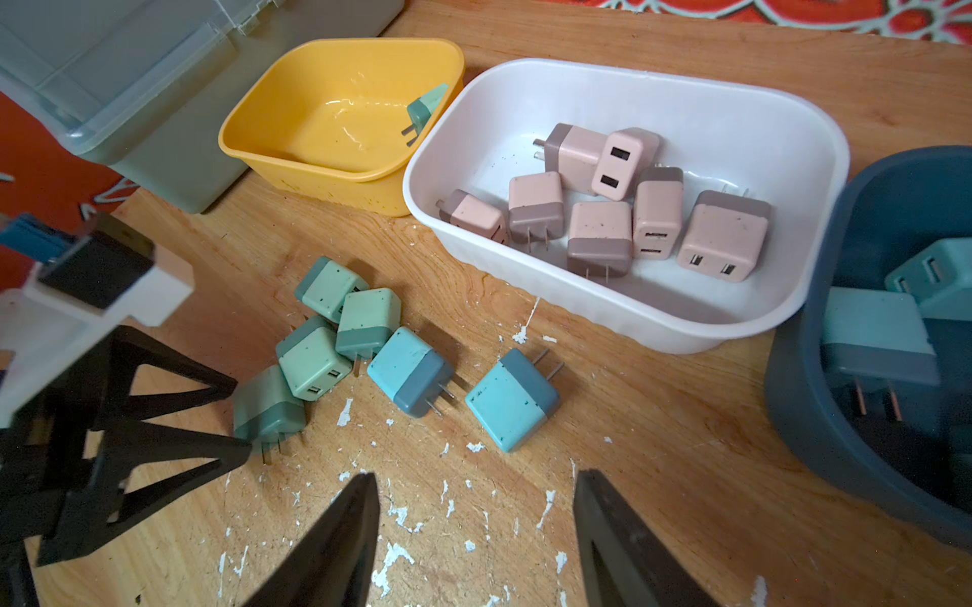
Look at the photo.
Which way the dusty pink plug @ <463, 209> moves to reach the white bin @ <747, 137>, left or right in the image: right.
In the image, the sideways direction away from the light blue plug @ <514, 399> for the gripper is left.
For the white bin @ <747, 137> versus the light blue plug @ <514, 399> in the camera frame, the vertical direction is up.
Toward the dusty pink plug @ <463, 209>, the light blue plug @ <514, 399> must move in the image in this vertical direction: up.
